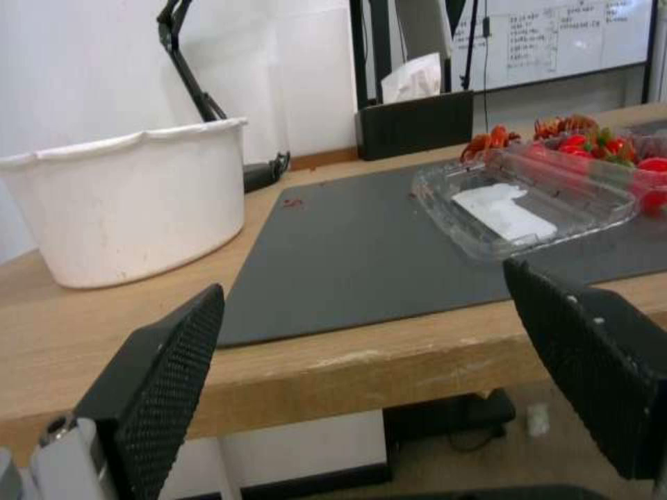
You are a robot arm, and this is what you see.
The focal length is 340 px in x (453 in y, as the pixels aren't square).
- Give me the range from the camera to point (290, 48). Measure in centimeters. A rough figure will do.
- Around 69 cm.
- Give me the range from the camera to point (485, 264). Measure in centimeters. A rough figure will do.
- Around 22 cm.
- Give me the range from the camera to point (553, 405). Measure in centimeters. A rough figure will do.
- Around 115 cm.
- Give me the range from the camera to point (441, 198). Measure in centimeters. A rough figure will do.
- Around 34 cm.
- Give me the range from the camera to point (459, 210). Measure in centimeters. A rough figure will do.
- Around 30 cm.
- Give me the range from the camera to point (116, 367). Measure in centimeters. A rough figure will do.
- Around 8 cm.
